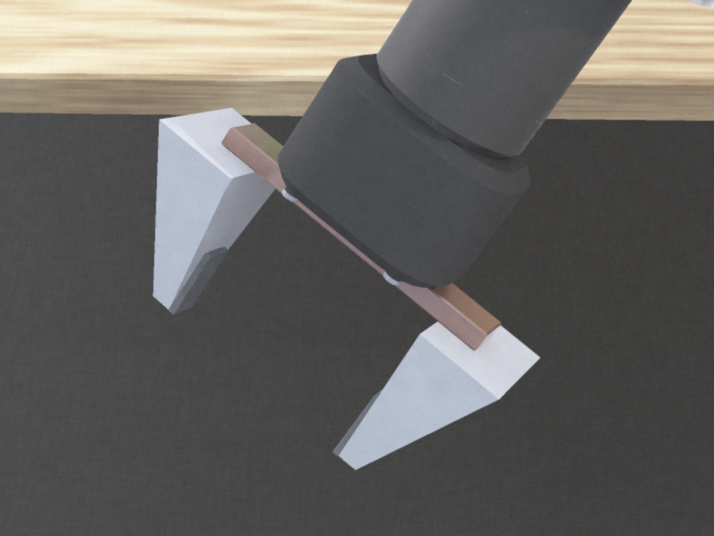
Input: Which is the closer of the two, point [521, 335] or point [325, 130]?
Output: point [325, 130]
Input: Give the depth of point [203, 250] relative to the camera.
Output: approx. 14.1 in
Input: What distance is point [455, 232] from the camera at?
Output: approx. 12.6 in
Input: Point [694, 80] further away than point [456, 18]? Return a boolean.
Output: true
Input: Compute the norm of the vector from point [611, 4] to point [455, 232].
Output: approx. 2.6 in
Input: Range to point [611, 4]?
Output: approx. 11.9 in
